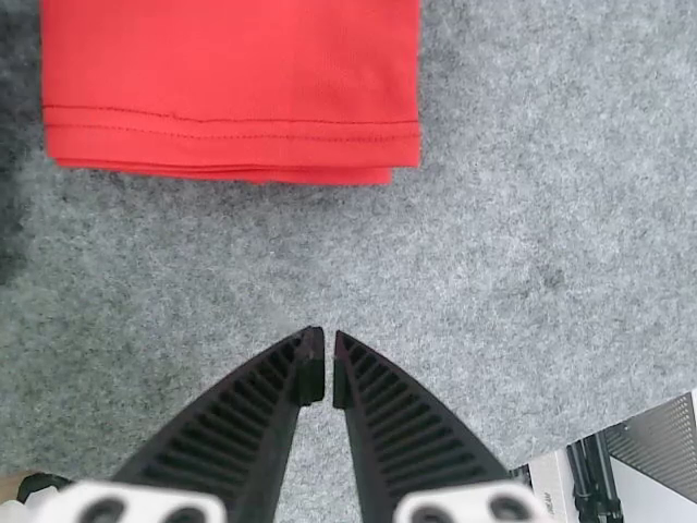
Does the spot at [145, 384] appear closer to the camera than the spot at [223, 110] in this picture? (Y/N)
N
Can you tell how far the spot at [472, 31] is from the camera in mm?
240 mm
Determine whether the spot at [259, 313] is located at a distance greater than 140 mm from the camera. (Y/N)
Y
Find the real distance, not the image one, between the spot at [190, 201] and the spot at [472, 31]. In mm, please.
156 mm
